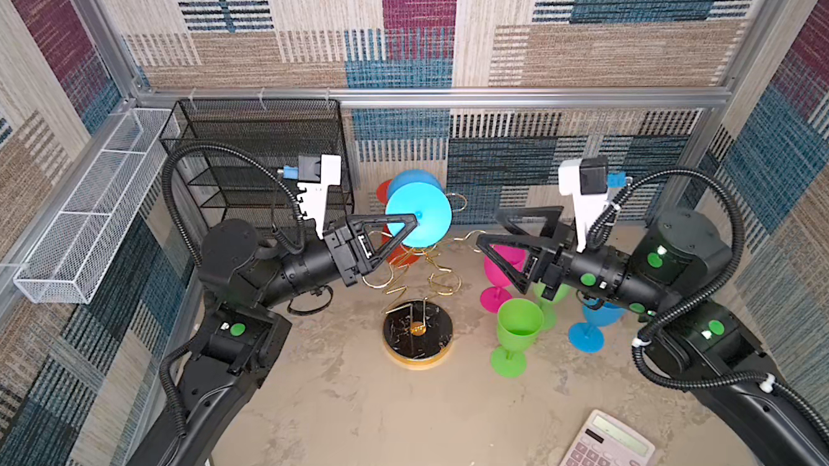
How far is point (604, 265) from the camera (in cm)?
49.8
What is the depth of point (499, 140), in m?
1.076
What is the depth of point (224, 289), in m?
0.434
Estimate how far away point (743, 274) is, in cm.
94.9
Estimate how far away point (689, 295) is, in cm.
43.9
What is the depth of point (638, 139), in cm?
107.7
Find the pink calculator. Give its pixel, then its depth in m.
(604, 447), 0.845 m
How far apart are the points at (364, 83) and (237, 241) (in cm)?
62.4
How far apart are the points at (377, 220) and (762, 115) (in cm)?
81.0
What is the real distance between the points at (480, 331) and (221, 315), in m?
0.637
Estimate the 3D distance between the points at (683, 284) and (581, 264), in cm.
9.8
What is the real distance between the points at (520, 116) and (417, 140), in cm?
23.4
